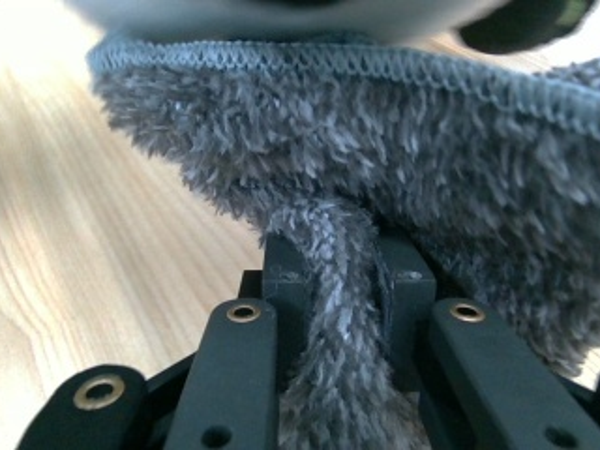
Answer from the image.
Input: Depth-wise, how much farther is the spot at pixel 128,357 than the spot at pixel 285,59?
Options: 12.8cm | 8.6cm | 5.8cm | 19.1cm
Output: 5.8cm
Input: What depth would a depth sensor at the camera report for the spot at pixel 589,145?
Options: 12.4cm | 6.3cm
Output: 6.3cm
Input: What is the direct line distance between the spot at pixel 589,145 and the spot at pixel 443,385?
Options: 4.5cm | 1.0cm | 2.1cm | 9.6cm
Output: 4.5cm
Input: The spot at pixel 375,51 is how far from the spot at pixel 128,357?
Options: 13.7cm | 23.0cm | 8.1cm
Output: 13.7cm
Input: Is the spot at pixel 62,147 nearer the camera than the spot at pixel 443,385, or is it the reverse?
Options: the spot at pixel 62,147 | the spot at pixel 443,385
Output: the spot at pixel 443,385
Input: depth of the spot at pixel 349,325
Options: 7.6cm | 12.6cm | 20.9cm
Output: 7.6cm
